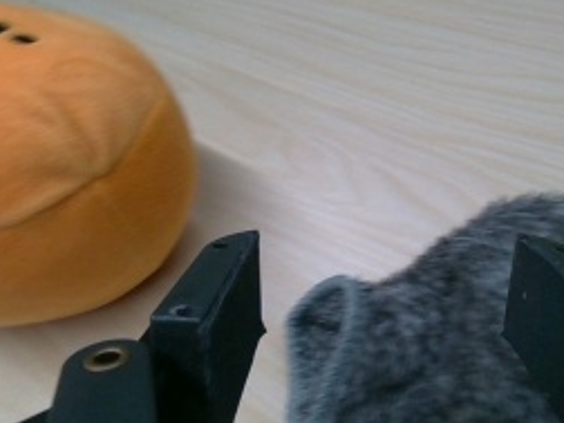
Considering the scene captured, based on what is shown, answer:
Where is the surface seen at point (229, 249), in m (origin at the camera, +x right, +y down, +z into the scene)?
(-0.009, 0.007, 0.091)

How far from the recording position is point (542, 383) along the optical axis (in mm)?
84

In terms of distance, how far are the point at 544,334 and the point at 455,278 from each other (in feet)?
0.220

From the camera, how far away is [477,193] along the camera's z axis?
21.3cm

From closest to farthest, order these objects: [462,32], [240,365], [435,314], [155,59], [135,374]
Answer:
[135,374]
[240,365]
[435,314]
[462,32]
[155,59]

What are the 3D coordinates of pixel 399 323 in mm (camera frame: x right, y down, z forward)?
(38, 36, 151)

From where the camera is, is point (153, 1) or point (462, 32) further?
point (153, 1)

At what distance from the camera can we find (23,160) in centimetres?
14.9

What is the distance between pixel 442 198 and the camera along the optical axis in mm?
215

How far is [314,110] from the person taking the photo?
0.281 metres

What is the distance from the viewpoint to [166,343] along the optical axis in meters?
0.068

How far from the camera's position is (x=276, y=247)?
213 mm

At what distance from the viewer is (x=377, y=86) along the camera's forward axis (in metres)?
0.289

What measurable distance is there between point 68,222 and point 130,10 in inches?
13.19

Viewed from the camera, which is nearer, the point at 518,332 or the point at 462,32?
the point at 518,332

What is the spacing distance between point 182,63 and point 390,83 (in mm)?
148

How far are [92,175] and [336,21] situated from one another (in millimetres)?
258

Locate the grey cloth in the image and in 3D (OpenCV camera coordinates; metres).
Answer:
(446, 408), at (0.047, 0.056, 0.132)
